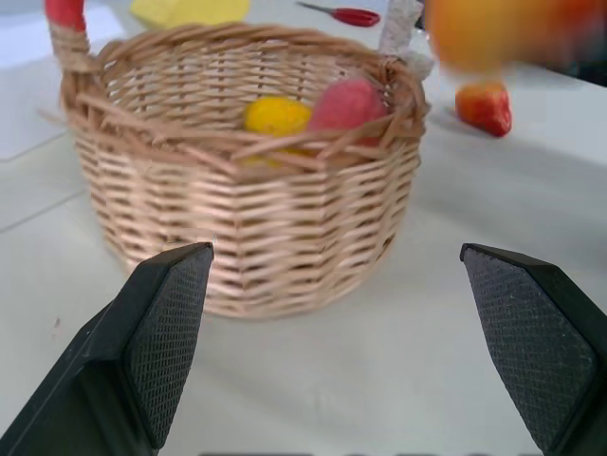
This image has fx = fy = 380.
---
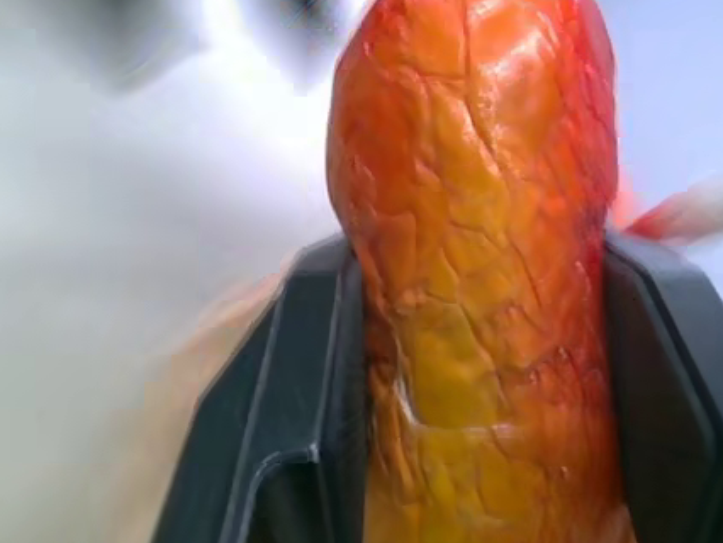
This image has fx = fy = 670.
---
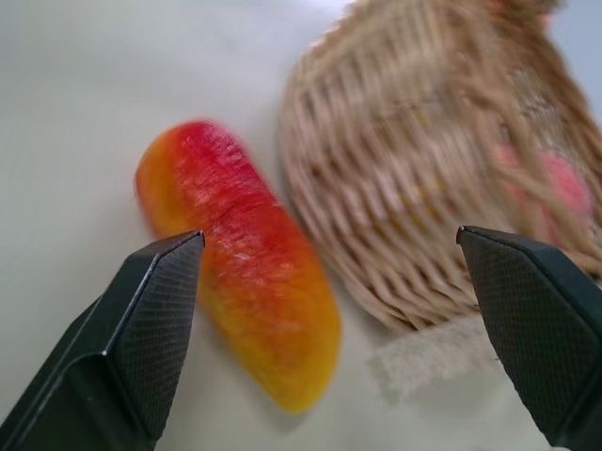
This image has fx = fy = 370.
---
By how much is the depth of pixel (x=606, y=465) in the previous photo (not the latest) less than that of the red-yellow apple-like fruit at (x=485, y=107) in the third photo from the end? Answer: 32.0 centimeters.
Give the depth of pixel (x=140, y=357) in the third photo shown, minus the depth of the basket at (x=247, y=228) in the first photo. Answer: -10.5 centimeters.
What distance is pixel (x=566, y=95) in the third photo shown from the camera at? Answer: 25.1 centimeters.
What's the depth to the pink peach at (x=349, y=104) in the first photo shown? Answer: 23.6 centimeters.
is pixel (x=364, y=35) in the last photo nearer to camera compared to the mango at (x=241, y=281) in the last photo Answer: No.
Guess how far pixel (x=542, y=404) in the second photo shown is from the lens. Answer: 7.0 centimeters.
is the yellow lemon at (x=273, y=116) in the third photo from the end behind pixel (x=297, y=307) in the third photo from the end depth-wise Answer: Yes.
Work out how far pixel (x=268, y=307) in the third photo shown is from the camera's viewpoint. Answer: 12.3 centimeters.
